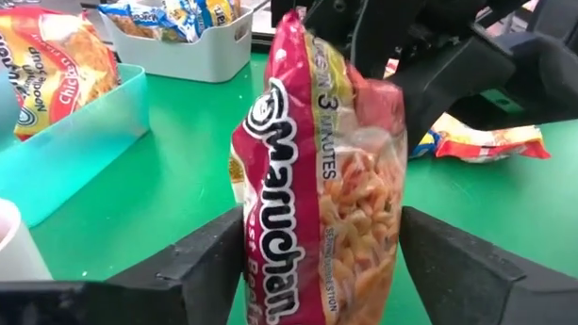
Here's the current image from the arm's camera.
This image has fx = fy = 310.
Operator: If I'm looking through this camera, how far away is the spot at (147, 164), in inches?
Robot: ~11.8 in
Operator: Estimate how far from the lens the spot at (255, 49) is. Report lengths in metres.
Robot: ~0.552 m
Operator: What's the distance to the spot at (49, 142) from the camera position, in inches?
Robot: ~8.9 in
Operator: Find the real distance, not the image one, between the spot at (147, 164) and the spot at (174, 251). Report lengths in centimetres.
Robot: ~25.5 cm
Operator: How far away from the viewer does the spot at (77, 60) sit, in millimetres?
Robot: ~285 mm
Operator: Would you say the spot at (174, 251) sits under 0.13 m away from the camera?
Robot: yep
